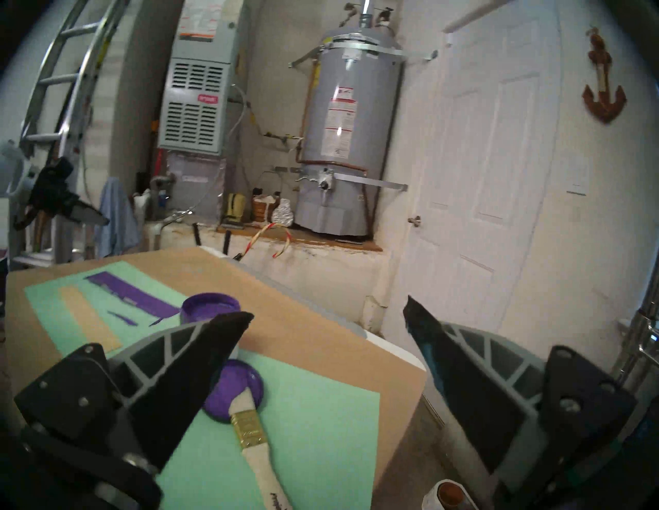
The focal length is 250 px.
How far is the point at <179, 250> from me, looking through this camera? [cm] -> roughly 62.0 cm
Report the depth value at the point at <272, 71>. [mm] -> roughly 1925 mm
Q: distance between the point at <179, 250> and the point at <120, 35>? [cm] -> roughly 151.4 cm
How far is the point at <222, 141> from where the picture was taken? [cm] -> roughly 138.3 cm
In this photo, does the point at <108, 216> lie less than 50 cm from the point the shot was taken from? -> no
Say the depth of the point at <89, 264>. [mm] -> roughly 444 mm
